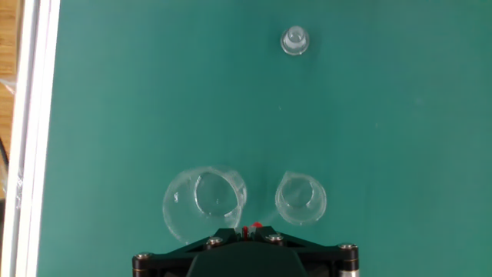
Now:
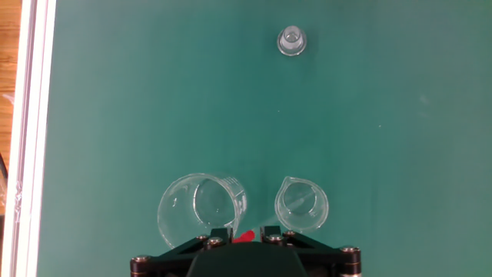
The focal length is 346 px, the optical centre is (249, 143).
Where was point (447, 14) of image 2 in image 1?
[443, 20]
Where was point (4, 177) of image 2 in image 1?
[5, 163]
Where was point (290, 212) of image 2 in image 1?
[289, 205]
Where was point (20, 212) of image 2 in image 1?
[21, 200]
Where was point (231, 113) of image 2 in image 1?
[234, 108]
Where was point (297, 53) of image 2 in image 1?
[300, 52]
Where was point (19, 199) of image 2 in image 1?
[20, 187]
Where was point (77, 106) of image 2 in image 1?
[81, 96]
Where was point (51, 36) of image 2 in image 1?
[56, 26]
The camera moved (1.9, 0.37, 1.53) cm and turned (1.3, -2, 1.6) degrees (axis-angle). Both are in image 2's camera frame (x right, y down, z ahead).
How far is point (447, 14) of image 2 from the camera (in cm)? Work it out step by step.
Same point in image 1: (443, 20)
Lens distortion: small
With the camera's turn undone = (443, 20) rotated by (-1.3, 2, -1.6) degrees = (454, 21)
Parallax in x = 454 − 447 = 7 px, too small to triangulate
Depth by eye ≈ 44.2 cm
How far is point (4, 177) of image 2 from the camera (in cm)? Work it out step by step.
Same point in image 1: (5, 163)
Lens distortion: small
With the camera's turn undone = (5, 163) rotated by (-1.3, 2, -1.6) degrees = (23, 177)
Parallax in x = 23 − 4 = 19 px
Pixels from centre = 23 − 249 = -226 px
Depth = (focal length × move right − pixels from centre × move ahead) ÷ parallax = (346 × 1.9 − (-226) × 1.53) ÷ 19 = (657.4 − (-345.78)) ÷ 19 = 1003.18 ÷ 19 = 52.8 cm
